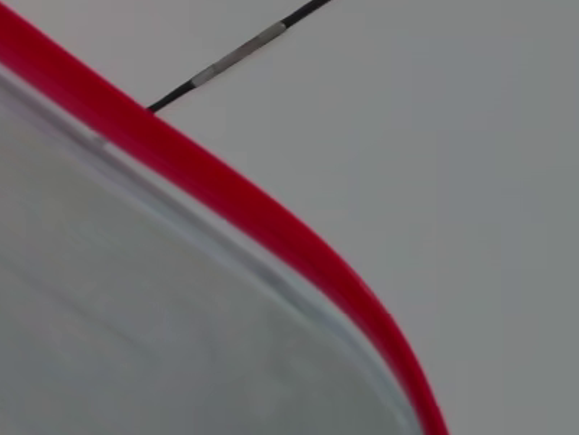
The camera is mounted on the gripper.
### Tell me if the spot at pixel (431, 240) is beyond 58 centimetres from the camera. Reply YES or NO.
NO.

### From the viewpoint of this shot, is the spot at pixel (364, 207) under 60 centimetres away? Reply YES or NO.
YES.

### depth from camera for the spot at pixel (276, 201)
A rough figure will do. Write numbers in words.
Thirty-eight centimetres.

